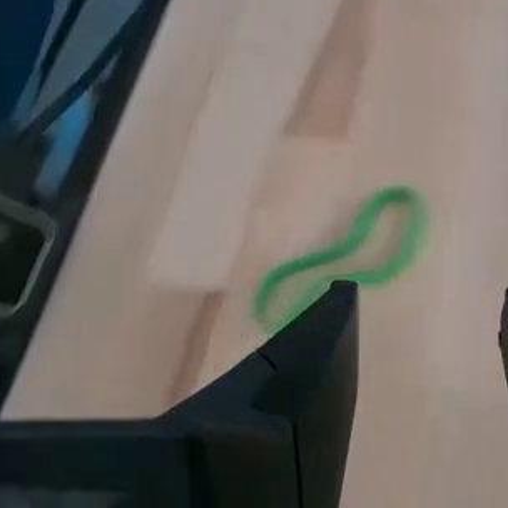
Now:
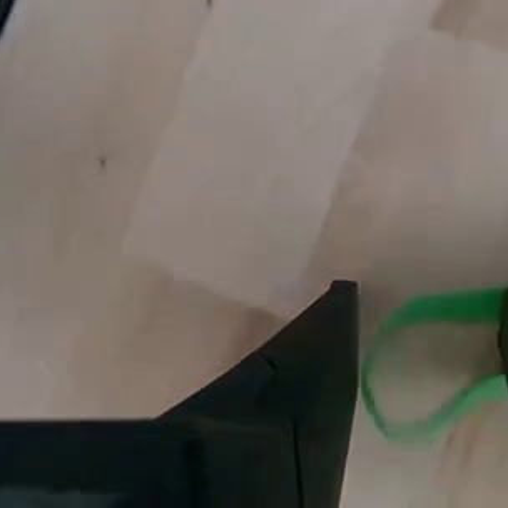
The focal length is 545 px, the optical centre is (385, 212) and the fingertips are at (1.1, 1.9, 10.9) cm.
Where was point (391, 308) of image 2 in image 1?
[270, 269]
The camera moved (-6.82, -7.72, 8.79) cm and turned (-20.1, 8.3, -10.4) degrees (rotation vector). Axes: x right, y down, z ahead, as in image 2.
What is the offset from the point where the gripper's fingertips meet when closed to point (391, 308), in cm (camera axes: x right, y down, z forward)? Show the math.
Same point in image 1: (270, 269)
Lens distortion: small
Without the rotation = (270, 269) rotated by (20.1, -8.3, 10.4) degrees = (188, 42)
Parallax in y = 42 - 308 = -266 px
Pixels from centre = 42 - 212 = -170 px
Depth = (focal length * move down - pixels from centre * move ahead) / parallax = (545 * (-7.72) - (-170) * 8.79) / (-266) = (-4207.4 - (-1494.3)) / (-266) = -2713.1 / (-266) = 10.2 cm
Right of the camera = (x - centre x) * depth / focal length = (391 - 385) * 10.2 / 545 = 0.1 cm
Down from the camera = (y - centre y) * depth / focal length = (308 - 212) * 10.2 / 545 = 1.8 cm
From the fingertips = (right, down, depth) - fingertips = (0.1, 1.8, 10.2) - (1.1, 1.9, 10.9) = (-1.0, -0.1, -0.7) cm
Would the fingertips close on that exact spot? yes
